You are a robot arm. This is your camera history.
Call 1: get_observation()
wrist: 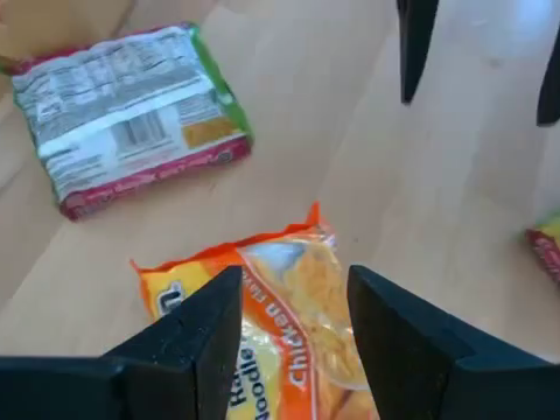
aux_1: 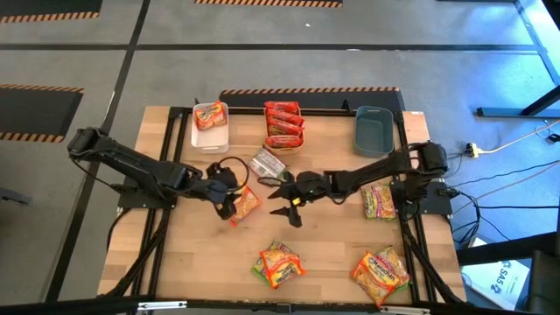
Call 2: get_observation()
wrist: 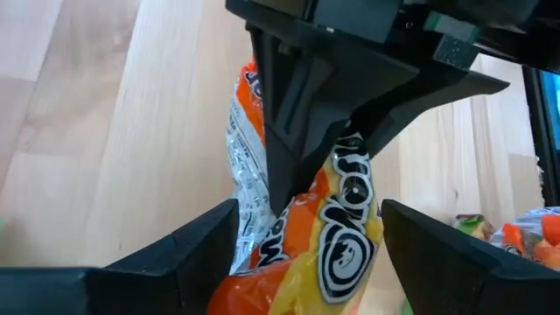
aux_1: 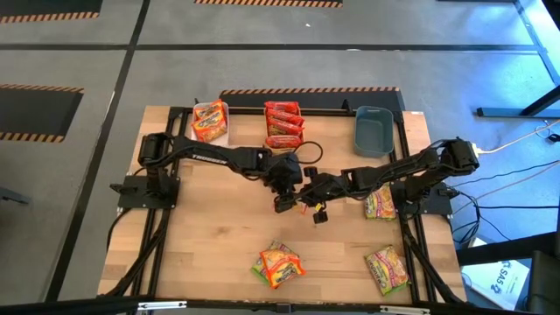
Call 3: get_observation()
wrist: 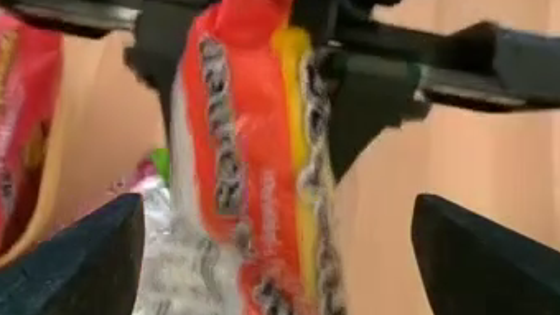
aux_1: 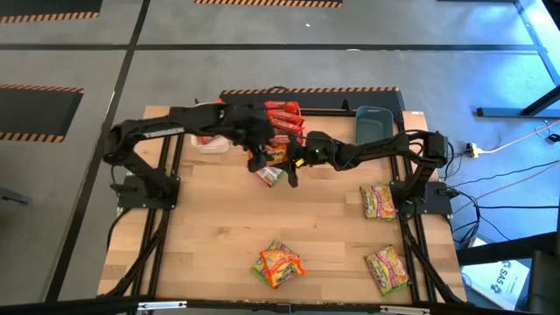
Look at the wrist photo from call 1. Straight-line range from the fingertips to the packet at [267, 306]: 9.9 centimeters.
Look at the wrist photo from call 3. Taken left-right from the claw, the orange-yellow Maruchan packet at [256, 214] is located 0.5 centimeters left.
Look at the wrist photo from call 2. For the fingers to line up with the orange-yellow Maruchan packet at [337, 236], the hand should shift 0.5 centimeters right.
